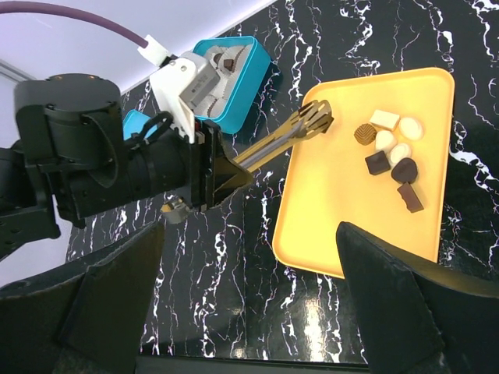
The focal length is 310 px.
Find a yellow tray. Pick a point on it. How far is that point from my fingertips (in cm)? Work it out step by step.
Where the fingertips would meet: pixel (249, 230), depth ≈ 14.9 cm
Yellow tray: pixel (330, 188), depth ≈ 45.9 cm
Forward = object depth - fingertip depth = 45.9 - 14.9 = 31.0 cm
Right of the fingertips ≈ 11.8 cm
Down from the fingertips ≈ -2.2 cm
Total distance = √(forward² + right² + down²) = √(31.0² + 11.8² + (-2.2)²) = 33.2 cm
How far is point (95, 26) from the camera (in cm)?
74.6
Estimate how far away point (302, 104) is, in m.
0.520
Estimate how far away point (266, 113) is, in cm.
58.3
